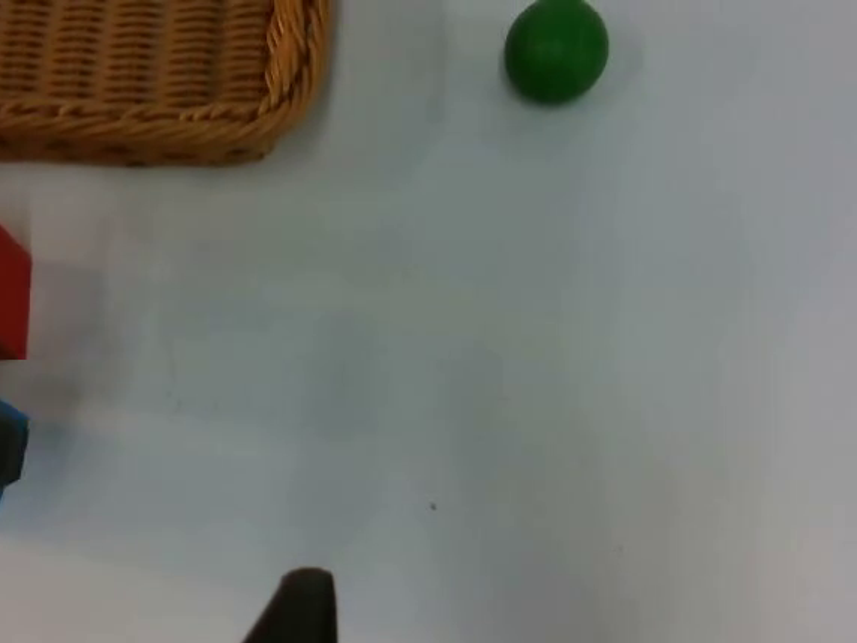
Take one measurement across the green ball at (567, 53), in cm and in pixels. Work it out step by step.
True size: about 4.4 cm
Opposite edges: (504, 53), (609, 53)
Apparent size = 609 - 504 = 105 px
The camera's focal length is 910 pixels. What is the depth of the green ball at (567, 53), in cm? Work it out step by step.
Depth = focal length * true size / apparent size = 910 * 4.4 / 105 = 38.1 cm
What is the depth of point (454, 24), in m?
0.430
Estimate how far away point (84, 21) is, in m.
0.417
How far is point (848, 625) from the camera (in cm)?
34.7
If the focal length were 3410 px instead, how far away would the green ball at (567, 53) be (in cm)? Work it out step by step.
Depth = focal length * true size / apparent size = 3410 * 4.4 / 105 = 142.9 cm
